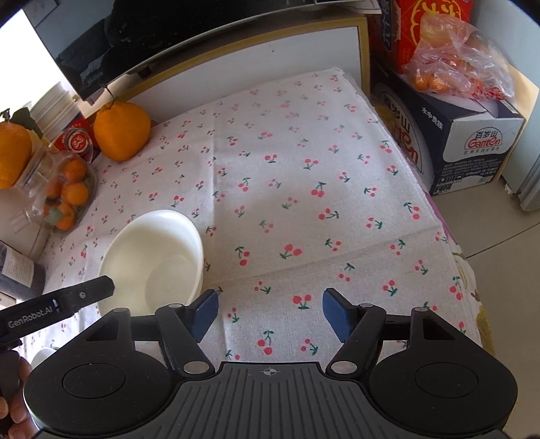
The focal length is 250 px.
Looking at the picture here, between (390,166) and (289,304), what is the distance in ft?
0.52

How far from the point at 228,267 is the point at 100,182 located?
29.1 cm

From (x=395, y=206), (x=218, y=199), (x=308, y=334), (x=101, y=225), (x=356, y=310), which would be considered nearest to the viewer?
(x=356, y=310)

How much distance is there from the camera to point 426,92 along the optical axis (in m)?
0.37

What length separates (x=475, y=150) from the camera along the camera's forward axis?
0.38 metres

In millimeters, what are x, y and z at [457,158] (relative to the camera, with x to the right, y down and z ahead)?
(394, -157, 409)

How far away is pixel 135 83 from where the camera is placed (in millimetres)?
332

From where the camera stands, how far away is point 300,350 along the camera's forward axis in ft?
0.55

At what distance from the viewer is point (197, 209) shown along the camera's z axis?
0.25 meters

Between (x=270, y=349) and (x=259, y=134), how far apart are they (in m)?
0.24

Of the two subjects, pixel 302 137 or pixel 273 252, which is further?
pixel 302 137

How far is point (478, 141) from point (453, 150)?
0.242 ft

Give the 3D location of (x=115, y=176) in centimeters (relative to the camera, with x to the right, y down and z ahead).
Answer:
(-24.0, -8.8, 33.1)

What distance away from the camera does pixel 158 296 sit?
0.710 feet

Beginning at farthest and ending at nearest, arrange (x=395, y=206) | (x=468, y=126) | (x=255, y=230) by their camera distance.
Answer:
(x=468, y=126), (x=255, y=230), (x=395, y=206)

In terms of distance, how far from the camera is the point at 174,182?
0.944 feet

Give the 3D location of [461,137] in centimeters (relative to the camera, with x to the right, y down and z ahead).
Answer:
(36.9, -18.5, 35.9)

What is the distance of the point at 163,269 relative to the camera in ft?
0.75

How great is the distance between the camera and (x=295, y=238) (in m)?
0.21

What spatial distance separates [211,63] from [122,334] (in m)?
0.40

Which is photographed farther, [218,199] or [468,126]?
[468,126]

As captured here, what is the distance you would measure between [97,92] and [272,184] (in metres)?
0.32

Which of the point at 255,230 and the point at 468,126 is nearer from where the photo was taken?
the point at 255,230
